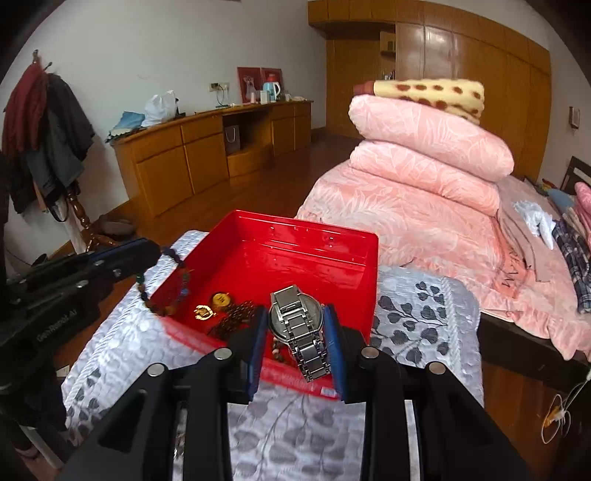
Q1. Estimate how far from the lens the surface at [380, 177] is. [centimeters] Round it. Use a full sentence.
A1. Seen from the camera, the surface at [380, 177] lies at a depth of 80 centimeters.

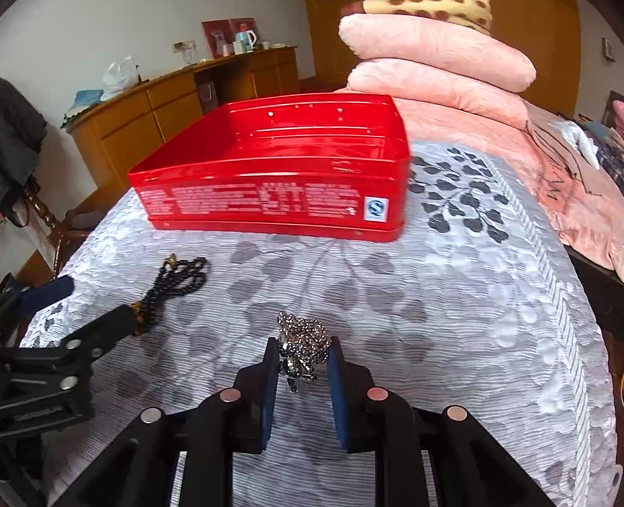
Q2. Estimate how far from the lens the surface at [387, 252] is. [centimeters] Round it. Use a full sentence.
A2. Seen from the camera, the surface at [387, 252] lies at a depth of 19 centimeters.

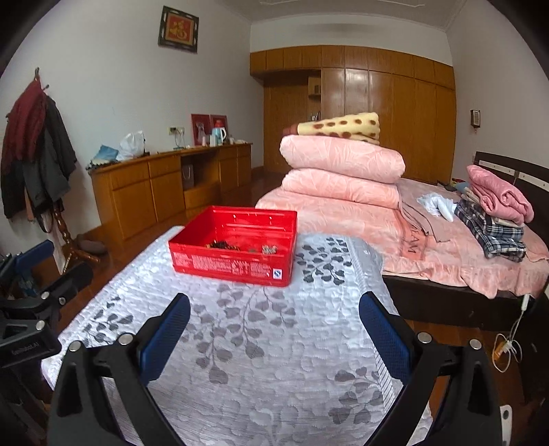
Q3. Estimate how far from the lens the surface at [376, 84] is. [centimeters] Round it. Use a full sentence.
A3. Seen from the camera, the surface at [376, 84] lies at a depth of 244 centimeters.

